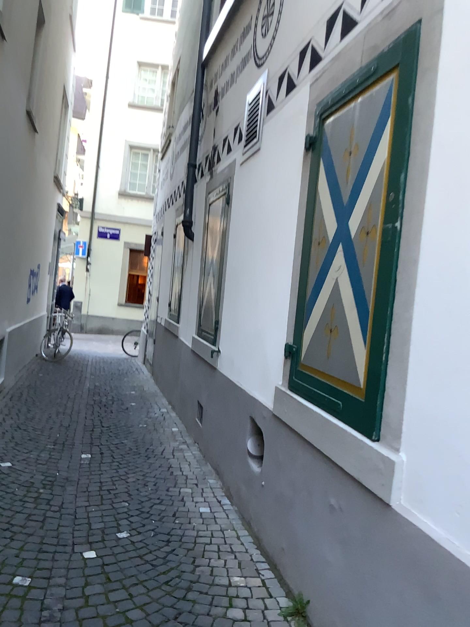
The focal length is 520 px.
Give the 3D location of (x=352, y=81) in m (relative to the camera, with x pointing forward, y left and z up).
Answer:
(2.33, -0.53, 1.01)

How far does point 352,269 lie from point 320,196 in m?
0.56

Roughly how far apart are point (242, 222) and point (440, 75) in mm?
2475

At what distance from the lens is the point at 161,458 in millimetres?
4402

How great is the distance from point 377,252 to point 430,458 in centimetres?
78

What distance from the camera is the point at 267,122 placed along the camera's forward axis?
3617 mm

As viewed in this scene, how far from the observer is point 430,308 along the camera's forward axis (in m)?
1.66

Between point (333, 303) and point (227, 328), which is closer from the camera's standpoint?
point (333, 303)

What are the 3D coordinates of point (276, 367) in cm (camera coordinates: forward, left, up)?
(307, -25, -36)

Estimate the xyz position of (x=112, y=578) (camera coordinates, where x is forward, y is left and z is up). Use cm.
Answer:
(252, 59, -131)

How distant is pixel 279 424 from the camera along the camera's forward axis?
2.88 meters

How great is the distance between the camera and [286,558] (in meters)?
2.60

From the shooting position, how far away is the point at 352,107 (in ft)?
7.66

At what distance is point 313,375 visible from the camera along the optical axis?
98.7 inches

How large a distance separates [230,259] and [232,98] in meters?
1.65

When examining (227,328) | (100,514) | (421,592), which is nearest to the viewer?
(421,592)

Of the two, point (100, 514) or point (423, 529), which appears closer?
point (423, 529)

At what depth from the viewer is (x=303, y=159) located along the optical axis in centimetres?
275

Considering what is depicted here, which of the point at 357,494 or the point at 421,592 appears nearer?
the point at 421,592

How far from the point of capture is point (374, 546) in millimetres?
1810

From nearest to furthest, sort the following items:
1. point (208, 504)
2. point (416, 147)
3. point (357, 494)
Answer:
point (416, 147) < point (357, 494) < point (208, 504)

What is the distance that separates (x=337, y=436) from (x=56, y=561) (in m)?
1.60

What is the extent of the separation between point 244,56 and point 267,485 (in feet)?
11.6
